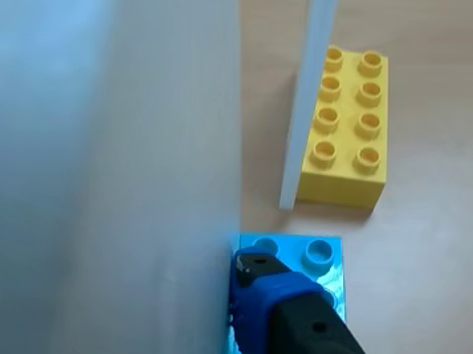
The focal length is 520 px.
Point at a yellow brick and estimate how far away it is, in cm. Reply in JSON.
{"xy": [343, 169], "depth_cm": 19.2}
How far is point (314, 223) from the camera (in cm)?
21.1
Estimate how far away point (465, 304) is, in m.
0.200
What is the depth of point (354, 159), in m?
0.193
